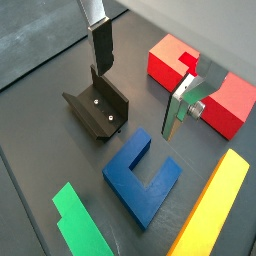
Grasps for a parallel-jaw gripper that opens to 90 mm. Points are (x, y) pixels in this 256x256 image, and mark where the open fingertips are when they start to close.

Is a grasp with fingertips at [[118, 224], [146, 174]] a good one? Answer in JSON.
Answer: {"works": true}

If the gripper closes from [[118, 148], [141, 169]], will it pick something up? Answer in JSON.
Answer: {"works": true}

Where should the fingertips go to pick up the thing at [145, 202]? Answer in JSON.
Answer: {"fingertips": [[125, 216], [144, 181]]}

